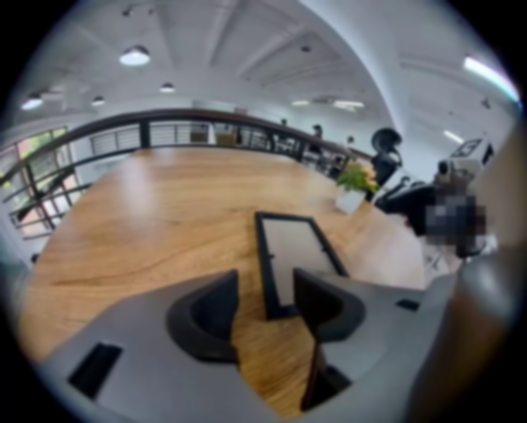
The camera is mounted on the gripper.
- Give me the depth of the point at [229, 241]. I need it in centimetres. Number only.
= 16.0
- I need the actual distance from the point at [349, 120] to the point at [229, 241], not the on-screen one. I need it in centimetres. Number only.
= 589.2
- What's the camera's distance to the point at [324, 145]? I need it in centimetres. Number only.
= 120.1
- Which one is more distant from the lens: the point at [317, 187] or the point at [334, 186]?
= point at [334, 186]
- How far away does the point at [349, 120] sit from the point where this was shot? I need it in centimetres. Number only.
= 356.5
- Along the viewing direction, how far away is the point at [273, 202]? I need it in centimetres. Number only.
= 27.0
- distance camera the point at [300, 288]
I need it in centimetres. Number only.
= 7.9
